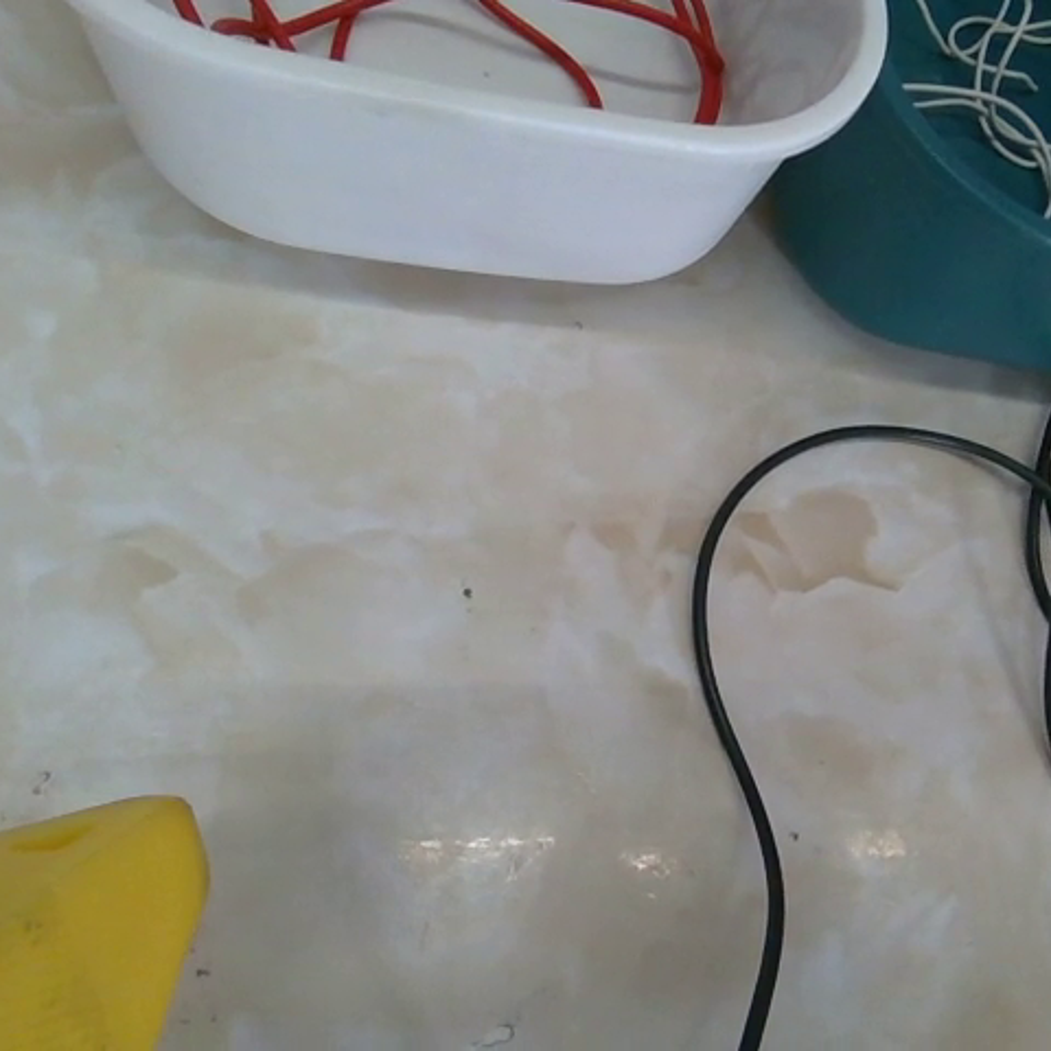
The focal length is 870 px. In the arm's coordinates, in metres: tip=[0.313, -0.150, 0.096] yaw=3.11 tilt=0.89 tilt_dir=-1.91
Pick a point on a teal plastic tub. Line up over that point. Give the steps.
Teal plastic tub: pixel (909, 224)
Going straight down, the gripper lands at: (479, 859)
Offset right in the image: about 0.076 m
Offset up in the image: about 0.132 m
Image right, in the arm's axes = (cos(yaw), sin(yaw)) = (cos(3.11), sin(3.11)) = (-1.000, 0.032)
Image up, in the arm's axes = (-sin(yaw), cos(yaw)) = (-0.032, -1.000)
Move = offset right * image right + offset up * image up = 0.076 * (-1.000, 0.032) + 0.132 * (-0.032, -1.000) = (-0.080, -0.130) m
New position = tip + move = (0.313, -0.150) + (-0.080, -0.130) = (0.233, -0.280) m
Length of the move = sqrt((-0.080)^2 + (-0.130)^2) = 0.153 m
Lined up before the move (within 0.02 m)? 0.153 >= 0.02, so no
